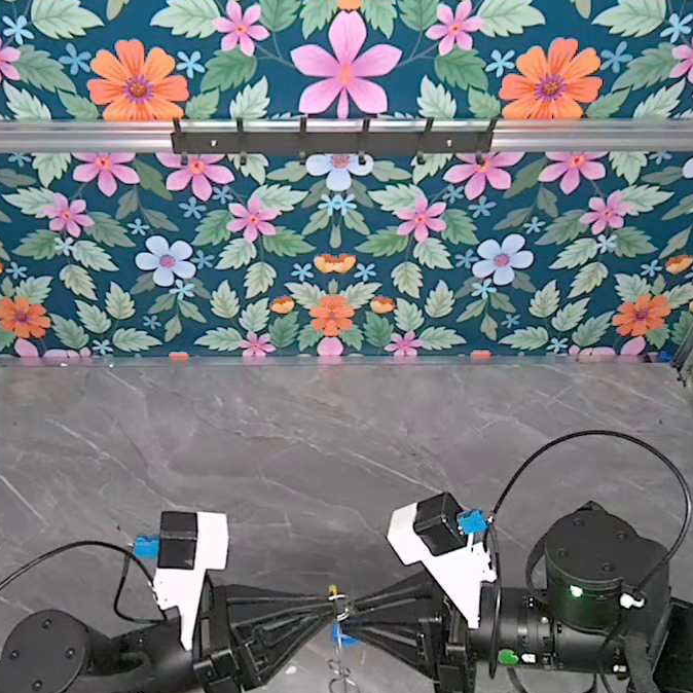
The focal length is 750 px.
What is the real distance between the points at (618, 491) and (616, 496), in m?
0.008
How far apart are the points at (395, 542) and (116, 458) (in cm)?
68.6
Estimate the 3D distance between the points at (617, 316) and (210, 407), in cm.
66.5
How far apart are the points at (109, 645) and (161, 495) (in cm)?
55.9
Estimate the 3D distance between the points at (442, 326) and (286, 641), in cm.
77.6
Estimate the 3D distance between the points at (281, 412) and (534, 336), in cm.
43.9
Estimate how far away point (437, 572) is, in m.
0.514
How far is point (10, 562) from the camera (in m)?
0.999
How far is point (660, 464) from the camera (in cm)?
42.1
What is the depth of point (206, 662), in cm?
50.2
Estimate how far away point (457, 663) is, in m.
0.510
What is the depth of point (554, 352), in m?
1.263
